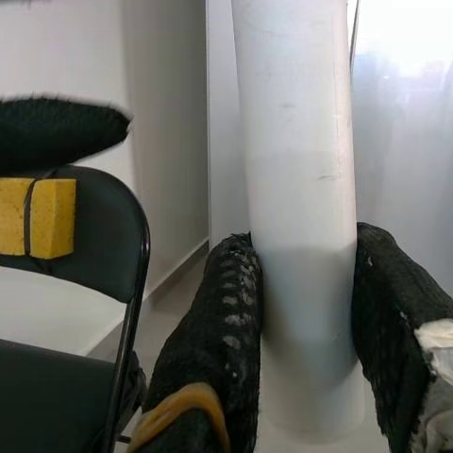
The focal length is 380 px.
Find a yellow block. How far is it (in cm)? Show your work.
Pixel: (54, 195)
Opposite edges: (52, 179), (52, 258)
Size in the image = 258 - 179 = 79 px
Actual size ≈ 11.8 cm
Depth = focal length * actual size / size in the image = 380 * 11.8 / 79 = 56.8 cm
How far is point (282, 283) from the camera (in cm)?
8.3
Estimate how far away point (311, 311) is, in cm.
8.3
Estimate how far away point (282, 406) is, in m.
0.091
